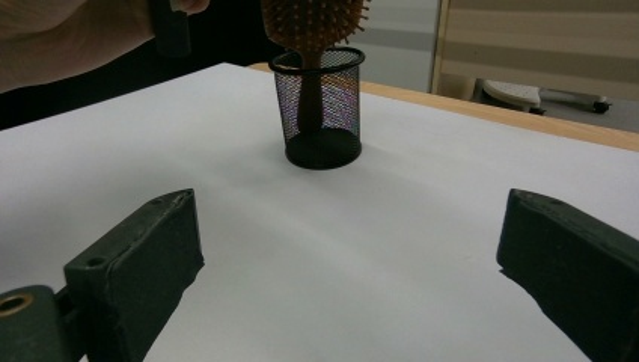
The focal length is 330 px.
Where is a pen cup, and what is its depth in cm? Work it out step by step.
Position in the image: (324, 147)
Endpoints: (317, 70), (317, 168)
Apparent span = 168 - 70 = 98 px
True span ~ 9.4 cm
Distance = focal length * true span / apparent span = 330 * 9.4 / 98 = 31.7 cm
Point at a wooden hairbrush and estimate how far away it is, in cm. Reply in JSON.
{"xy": [306, 24], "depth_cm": 26.1}
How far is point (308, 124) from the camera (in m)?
0.30
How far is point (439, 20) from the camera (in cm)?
134.2
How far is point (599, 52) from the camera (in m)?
1.07
